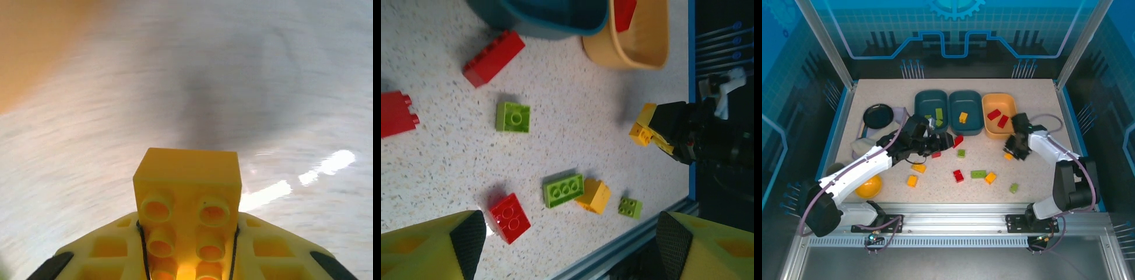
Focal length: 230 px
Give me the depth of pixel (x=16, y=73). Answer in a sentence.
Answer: The depth of pixel (x=16, y=73) is 5.1 inches.
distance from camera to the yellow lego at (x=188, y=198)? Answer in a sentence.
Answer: Measured from the camera, the yellow lego at (x=188, y=198) is 2.7 inches away.
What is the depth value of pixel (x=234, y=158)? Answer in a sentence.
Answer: The camera sees pixel (x=234, y=158) at a depth of 3.0 inches.
